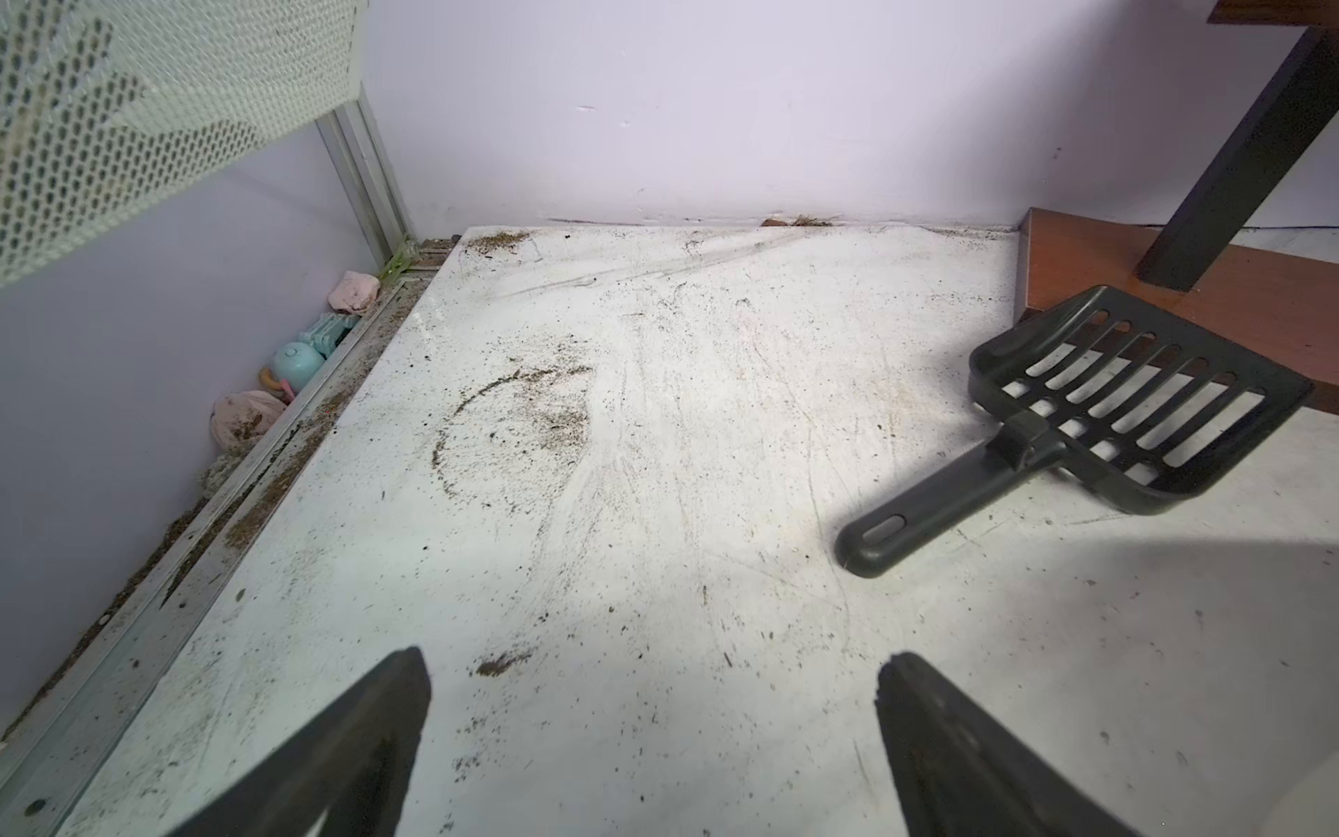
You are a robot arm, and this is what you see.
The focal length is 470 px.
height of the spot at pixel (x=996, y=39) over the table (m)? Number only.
0.119

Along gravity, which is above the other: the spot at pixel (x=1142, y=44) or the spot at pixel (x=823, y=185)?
spot at pixel (x=1142, y=44)

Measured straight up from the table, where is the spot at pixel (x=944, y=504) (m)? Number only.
0.016

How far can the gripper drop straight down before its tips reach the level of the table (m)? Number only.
0.082

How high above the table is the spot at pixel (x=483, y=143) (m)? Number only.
0.062

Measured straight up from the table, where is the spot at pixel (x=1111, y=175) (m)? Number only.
0.034

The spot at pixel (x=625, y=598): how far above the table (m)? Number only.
0.000

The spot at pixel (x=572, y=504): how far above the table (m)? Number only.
0.000

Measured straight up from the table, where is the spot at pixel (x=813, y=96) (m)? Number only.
0.088

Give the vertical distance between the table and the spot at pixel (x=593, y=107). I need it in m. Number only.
0.085

